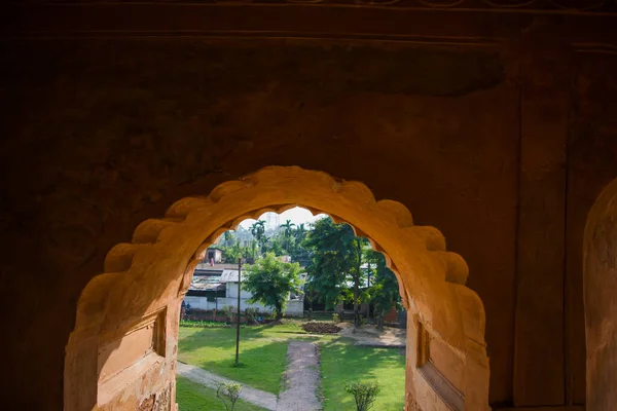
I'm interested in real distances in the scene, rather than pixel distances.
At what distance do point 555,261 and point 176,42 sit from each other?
2.54 metres

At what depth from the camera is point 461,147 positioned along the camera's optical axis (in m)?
2.42

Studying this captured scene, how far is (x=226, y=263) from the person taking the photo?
3303 centimetres

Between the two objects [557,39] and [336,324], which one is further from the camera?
[336,324]

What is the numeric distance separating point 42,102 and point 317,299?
20.9m

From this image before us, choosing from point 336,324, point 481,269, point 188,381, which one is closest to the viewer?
point 481,269

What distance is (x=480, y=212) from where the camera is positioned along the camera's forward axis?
239 centimetres

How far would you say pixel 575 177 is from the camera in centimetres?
242

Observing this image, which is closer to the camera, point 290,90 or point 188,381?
point 290,90

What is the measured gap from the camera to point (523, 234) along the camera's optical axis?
7.87 ft

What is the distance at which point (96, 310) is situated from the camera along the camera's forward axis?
2594 mm

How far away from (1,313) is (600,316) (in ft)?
11.2

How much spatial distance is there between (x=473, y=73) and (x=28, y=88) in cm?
260

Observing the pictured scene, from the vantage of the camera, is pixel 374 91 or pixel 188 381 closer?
pixel 374 91

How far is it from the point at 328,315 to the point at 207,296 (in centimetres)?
667

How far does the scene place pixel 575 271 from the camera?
2.40 m

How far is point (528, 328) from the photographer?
92.7 inches

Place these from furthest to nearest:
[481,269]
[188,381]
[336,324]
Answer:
[336,324] > [188,381] > [481,269]

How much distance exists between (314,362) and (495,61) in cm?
1392

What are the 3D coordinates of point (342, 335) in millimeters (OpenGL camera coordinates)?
(1533, -5790, -18812)

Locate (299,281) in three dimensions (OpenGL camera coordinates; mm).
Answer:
(-422, -3649, -20406)

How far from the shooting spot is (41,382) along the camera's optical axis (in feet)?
7.58

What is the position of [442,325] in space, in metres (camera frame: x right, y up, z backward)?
(1.08, -0.96, -3.39)
